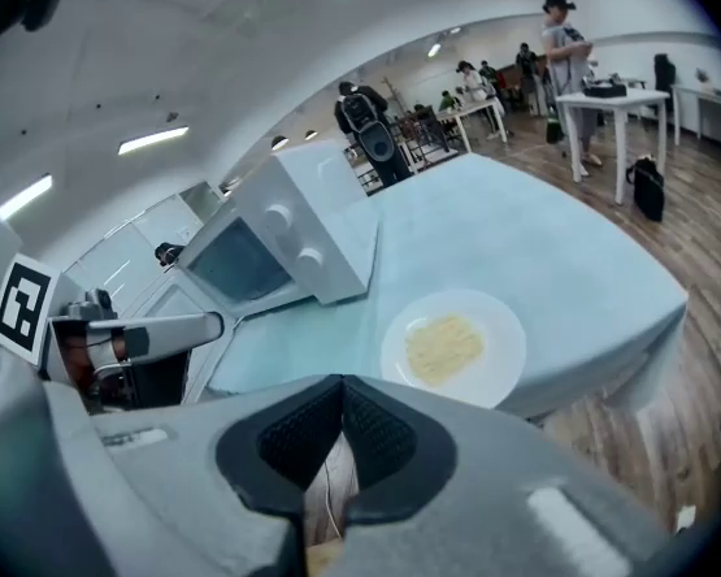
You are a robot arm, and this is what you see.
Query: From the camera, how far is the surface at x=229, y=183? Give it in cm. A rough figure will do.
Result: 371 centimetres
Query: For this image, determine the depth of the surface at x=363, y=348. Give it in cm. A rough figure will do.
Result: 26 centimetres
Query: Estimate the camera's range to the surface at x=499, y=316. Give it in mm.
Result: 193 millimetres
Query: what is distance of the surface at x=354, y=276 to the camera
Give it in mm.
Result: 291 millimetres
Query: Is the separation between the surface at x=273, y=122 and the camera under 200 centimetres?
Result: No
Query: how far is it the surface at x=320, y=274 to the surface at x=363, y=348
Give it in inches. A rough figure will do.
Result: 5 inches
